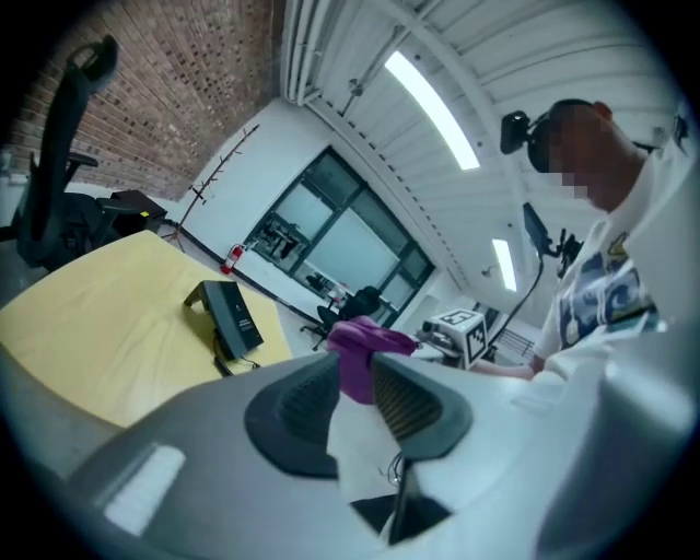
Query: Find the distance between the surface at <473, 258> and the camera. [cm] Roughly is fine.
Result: About 280 centimetres.
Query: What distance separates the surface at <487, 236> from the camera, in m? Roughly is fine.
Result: About 2.07 metres.
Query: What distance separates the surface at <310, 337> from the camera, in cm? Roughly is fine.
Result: About 218 centimetres.
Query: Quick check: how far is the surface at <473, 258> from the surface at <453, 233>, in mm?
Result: About 703 millimetres.
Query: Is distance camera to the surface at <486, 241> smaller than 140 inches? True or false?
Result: True.
